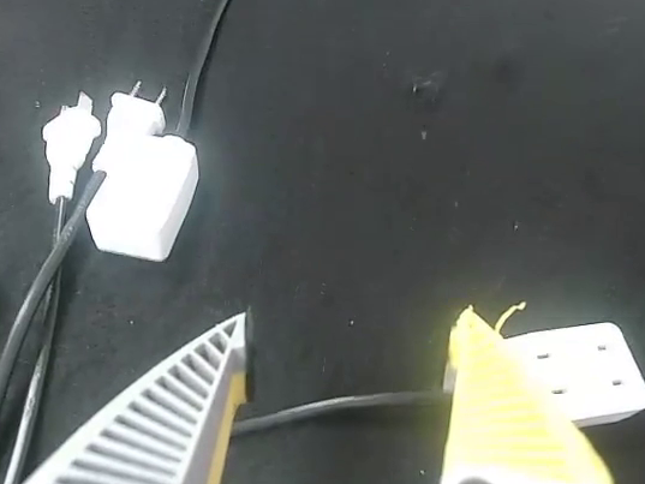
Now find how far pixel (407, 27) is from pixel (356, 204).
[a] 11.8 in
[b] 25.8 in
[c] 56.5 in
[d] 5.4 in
d
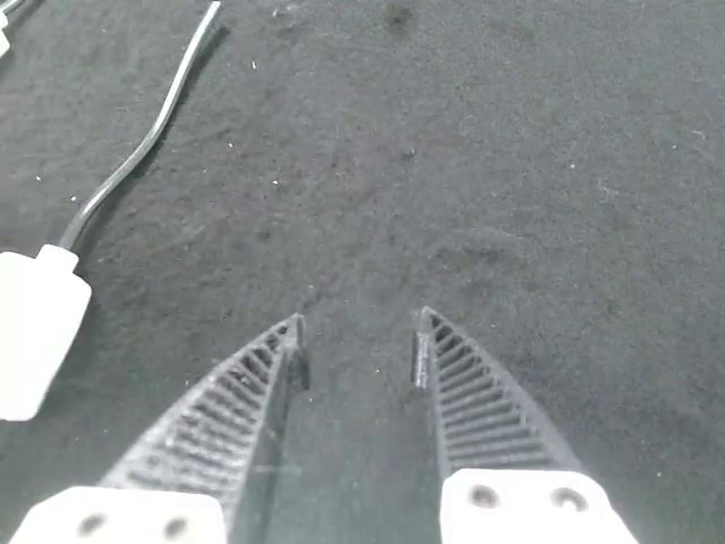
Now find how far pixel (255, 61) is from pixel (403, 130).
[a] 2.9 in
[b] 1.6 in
a
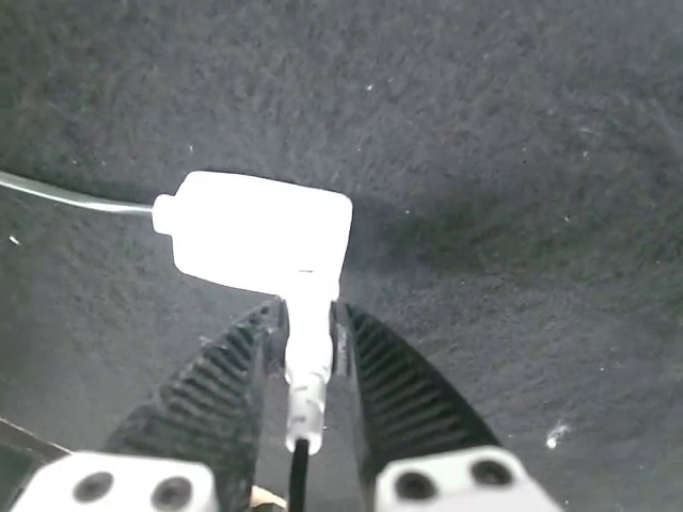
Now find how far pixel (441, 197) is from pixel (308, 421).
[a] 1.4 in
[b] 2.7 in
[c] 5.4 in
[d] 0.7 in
b
